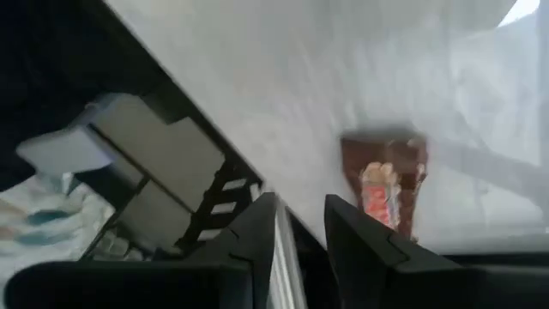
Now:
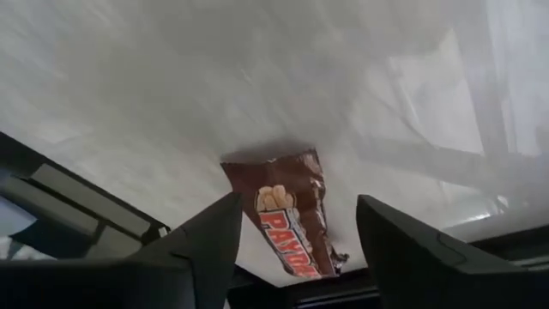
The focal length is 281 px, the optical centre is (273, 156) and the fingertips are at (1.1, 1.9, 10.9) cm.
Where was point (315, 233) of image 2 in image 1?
[408, 209]
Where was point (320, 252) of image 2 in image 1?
[405, 226]
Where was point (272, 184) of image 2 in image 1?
[383, 161]
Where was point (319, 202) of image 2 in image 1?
[418, 184]
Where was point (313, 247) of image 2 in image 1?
[401, 221]
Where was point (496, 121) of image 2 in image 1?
out of view
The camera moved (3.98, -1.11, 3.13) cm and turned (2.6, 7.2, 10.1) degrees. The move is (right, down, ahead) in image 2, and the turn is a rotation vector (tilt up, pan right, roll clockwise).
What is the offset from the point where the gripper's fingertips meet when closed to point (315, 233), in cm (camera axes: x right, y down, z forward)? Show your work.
In image 1: (408, 209)
Lens distortion: small
With the camera's turn undone = (408, 209) rotated by (-2.6, -7.2, -10.1) degrees = (376, 199)
Shift in x = 376 - 315 = 61 px
Pixels from centre = 376 - 273 = 103 px
Depth = (focal length · move right - pixels from centre · move ahead) / shift = (281 · 3.98 - 103 · 3.13) / 61 = (1118.38 - 322.39) / 61 = 795.99 / 61 = 13.0 cm
Right of the camera = (x - centre x) · depth / focal length = (315 - 273) · 13.0 / 281 = 1.9 cm
Down from the camera = (y - centre y) · depth / focal length = (233 - 156) · 13.0 / 281 = 3.6 cm
From the fingertips = (right, down, depth) - fingertips = (1.9, 3.6, 13.0) - (1.1, 1.9, 10.9) = (0.8, 1.7, 2.1) cm
Is that point where the fingertips would close? no
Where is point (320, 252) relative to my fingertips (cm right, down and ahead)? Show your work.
In image 1: (405, 226)
Lens distortion: small
With the camera's turn undone = (405, 226) rotated by (-2.6, -7.2, -10.1) degrees = (376, 215)
Shift in x = 376 - 320 = 56 px
Pixels from centre = 376 - 273 = 103 px
Depth = (focal length · move right - pixels from centre · move ahead) / shift = (281 · 3.98 - 103 · 3.13) / 56 = (1118.38 - 322.39) / 56 = 795.99 / 56 = 14.2 cm
Right of the camera = (x - centre x) · depth / focal length = (320 - 273) · 14.2 / 281 = 2.4 cm
Down from the camera = (y - centre y) · depth / focal length = (252 - 156) · 14.2 / 281 = 4.9 cm
From the fingertips = (right, down, depth) - fingertips = (2.4, 4.9, 14.2) - (1.1, 1.9, 10.9) = (1.3, 3.0, 3.3) cm
Is that point where the fingertips would close? no
